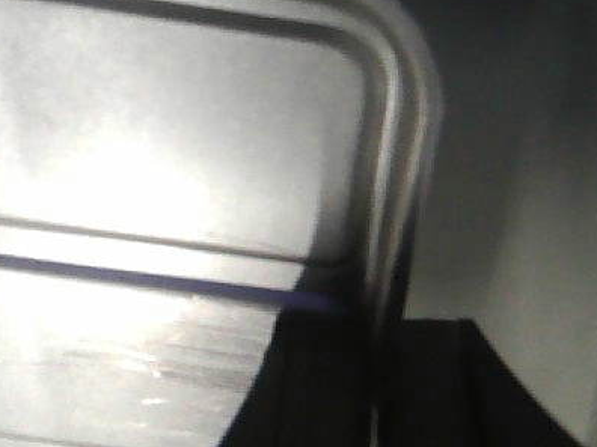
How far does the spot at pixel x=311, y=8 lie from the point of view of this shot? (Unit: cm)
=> The spot at pixel x=311, y=8 sits about 11.4 centimetres away.
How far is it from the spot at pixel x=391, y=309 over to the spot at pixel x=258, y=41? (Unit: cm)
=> Best guess: 4.9 centimetres.
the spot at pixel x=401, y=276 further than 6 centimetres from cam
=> yes
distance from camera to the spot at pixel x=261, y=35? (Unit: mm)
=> About 121 millimetres from the camera.
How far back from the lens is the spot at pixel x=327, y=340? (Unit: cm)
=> Its depth is about 10.5 centimetres.
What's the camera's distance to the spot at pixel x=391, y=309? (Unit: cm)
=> Estimated at 11.1 centimetres.
